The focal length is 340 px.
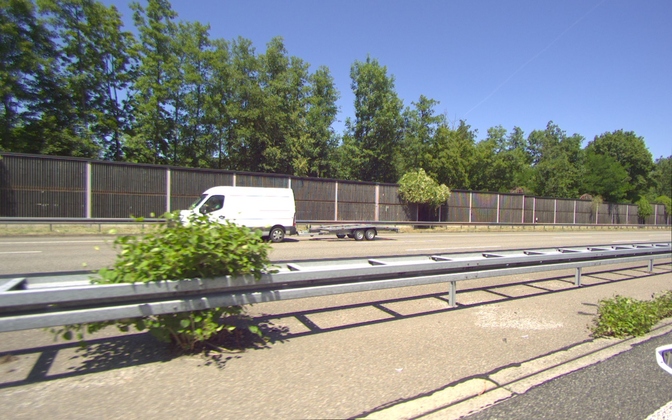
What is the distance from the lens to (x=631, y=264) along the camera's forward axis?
1047 cm

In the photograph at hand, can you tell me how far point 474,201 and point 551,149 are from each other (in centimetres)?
2690

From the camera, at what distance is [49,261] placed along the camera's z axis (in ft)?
27.1

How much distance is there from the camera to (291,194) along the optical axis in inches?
645

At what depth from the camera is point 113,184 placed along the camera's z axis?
19808 mm

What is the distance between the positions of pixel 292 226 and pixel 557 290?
38.3 feet

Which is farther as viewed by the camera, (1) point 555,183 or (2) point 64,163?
(1) point 555,183

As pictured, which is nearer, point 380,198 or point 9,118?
point 9,118

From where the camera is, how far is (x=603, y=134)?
57.9 meters

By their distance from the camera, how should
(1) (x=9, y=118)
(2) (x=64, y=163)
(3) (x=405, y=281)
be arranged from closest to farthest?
(3) (x=405, y=281), (2) (x=64, y=163), (1) (x=9, y=118)

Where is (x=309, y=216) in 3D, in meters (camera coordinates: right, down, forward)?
(-1.42, 0.17, 16.79)

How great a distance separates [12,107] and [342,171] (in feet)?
73.9

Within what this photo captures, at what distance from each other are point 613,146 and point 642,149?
4027 mm

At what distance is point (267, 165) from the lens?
2572 cm

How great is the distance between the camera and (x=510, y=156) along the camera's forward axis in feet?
125

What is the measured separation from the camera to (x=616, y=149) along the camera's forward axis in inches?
2248

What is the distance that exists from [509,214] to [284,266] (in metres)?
39.2

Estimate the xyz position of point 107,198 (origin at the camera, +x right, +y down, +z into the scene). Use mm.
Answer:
(-13228, -744, 19718)

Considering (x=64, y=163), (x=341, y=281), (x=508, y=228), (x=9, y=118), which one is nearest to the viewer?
(x=341, y=281)

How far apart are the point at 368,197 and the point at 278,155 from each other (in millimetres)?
8268

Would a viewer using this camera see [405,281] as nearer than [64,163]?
Yes

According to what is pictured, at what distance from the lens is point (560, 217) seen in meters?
44.7

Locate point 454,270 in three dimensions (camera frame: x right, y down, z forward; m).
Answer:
(1.72, 0.82, 5.10)
